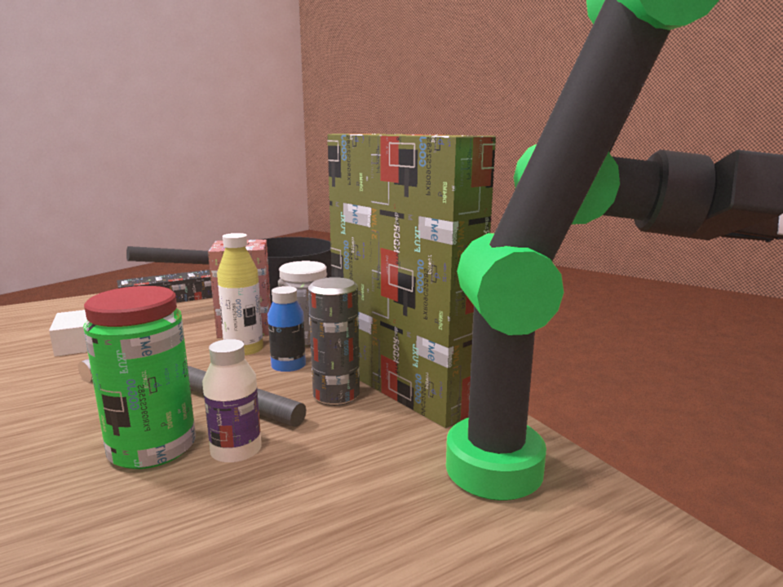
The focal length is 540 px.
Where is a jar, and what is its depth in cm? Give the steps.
Pixel: (139, 375)
Edges: (126, 287), (156, 465)
Size in pixels = √((156 − 126)² + (465 − 287)²) = 181 px
True size ≈ 16.1 cm
Depth = focal length × true size / size in pixels = 540 × 16.1 / 181 = 48.0 cm
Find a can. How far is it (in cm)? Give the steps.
Pixel: (334, 340)
Edges: (332, 278), (336, 405)
Size in pixels = √((336 − 332)² + (405 − 278)²) = 127 px
True size ≈ 13.9 cm
Depth = focal length × true size / size in pixels = 540 × 13.9 / 127 = 59.1 cm
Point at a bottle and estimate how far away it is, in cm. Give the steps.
Pixel: (286, 331)
Edges: (283, 287), (289, 371)
Size in pixels = √((289 − 283)² + (371 − 287)²) = 84 px
True size ≈ 10.6 cm
Depth = focal length × true size / size in pixels = 540 × 10.6 / 84 = 68.1 cm
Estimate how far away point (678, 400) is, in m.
1.908
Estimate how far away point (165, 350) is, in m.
0.465
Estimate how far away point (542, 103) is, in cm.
355.9
